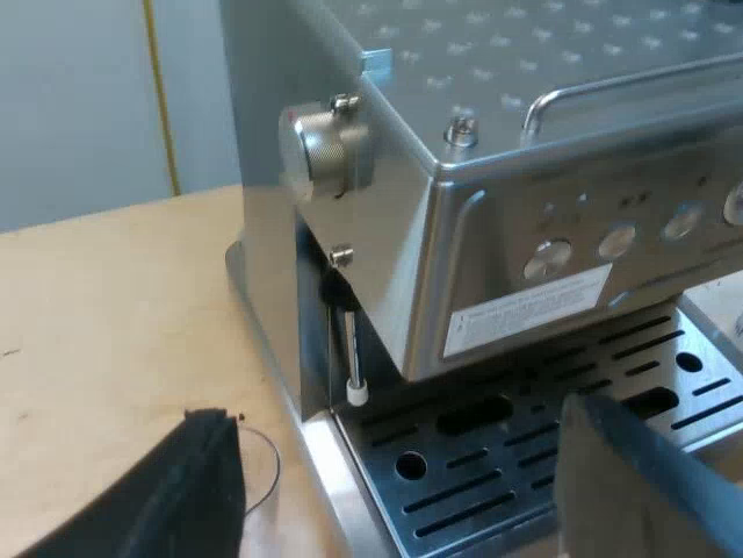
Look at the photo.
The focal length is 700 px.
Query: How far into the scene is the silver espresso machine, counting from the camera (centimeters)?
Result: I'd say 20.9 cm.
